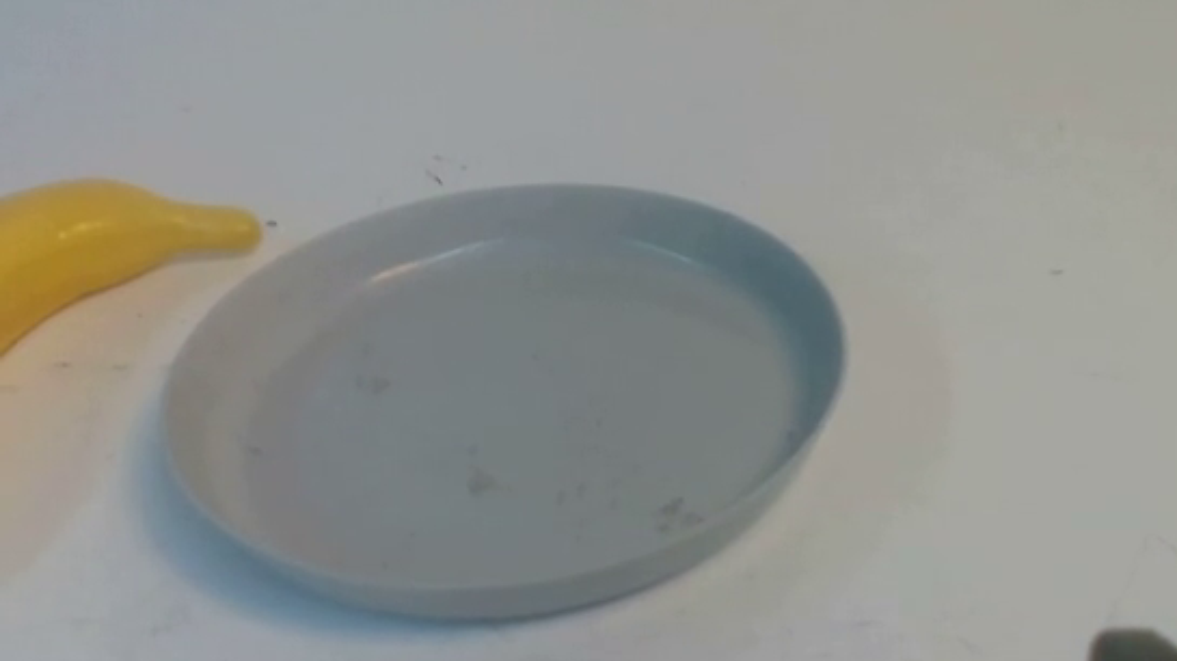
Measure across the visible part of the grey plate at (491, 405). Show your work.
True size ≈ 17.9 cm
Edges: (169, 451), (842, 354)
Size in the image = √((842 - 169)² + (451 - 354)²) = 680 px
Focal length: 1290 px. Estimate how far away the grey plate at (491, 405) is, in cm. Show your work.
Distance = focal length × true size / size in the image = 1290 × 17.9 / 680 = 34.0 cm
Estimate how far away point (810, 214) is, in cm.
44.0
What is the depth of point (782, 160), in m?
0.469
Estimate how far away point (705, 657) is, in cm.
29.6
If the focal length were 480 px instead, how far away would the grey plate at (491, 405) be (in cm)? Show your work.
Distance = focal length × true size / size in the image = 480 × 17.9 / 680 = 12.6 cm
